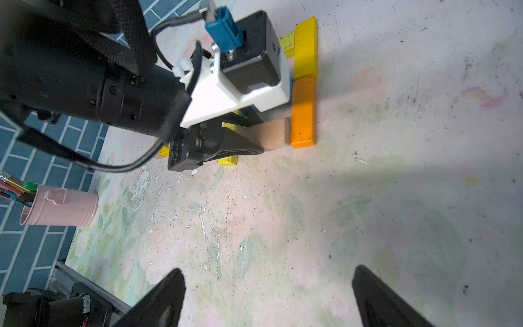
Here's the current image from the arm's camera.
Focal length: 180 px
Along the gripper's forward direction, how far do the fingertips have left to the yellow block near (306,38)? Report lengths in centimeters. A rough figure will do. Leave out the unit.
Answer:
24
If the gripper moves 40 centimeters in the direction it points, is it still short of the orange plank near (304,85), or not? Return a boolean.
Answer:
False
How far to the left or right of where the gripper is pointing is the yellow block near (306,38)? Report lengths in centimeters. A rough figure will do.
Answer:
6 to the right
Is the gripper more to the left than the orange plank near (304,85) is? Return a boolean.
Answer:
True
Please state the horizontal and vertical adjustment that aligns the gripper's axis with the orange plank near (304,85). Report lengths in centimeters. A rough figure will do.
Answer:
5 to the right and 7 up
